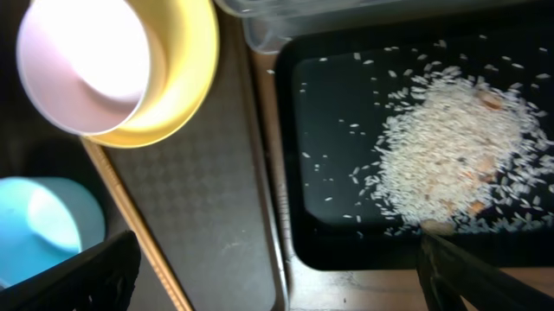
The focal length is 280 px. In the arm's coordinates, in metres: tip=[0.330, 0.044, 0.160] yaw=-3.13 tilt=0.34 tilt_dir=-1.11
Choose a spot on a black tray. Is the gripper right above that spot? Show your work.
Black tray: pixel (338, 96)
Spot straight below the gripper: (302, 169)
Error right in the image ≈ 0.030 m
Error up in the image ≈ 0.067 m
Image right, in the arm's axes = (cos(yaw), sin(yaw)) = (cos(-3.13), sin(-3.13)) = (-1.000, -0.012)
Image up, in the arm's axes = (-sin(yaw), cos(yaw)) = (0.012, -1.000)
Move = error right × image right + error up × image up = 0.030 × (-1.000, -0.012) + 0.067 × (0.012, -1.000) = (-0.029, -0.067) m
Goal = tip + move = (0.330, 0.044) + (-0.029, -0.067) = (0.301, -0.023) m
Distance to move = √((-0.029)² + (-0.067)²) = 0.073 m
Lined up (within 0.02 m)? 0.073 ≥ 0.02, so no
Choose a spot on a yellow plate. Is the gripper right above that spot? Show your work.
Yellow plate: pixel (182, 20)
Spot straight below the gripper: (302, 169)
Error right in the image ≈ -0.110 m
Error up in the image ≈ 0.135 m
Image right, in the arm's axes = (cos(yaw), sin(yaw)) = (cos(-3.13), sin(-3.13)) = (-1.000, -0.012)
Image up, in the arm's axes = (-sin(yaw), cos(yaw)) = (0.012, -1.000)
Move = error right × image right + error up × image up = -0.110 × (-1.000, -0.012) + 0.135 × (0.012, -1.000) = (0.112, -0.134) m
Goal = tip + move = (0.330, 0.044) + (0.112, -0.134) = (0.442, -0.090) m
Distance to move = √(0.112² + (-0.134)²) = 0.175 m
Lined up (within 0.02 m)? 0.175 ≥ 0.02, so no
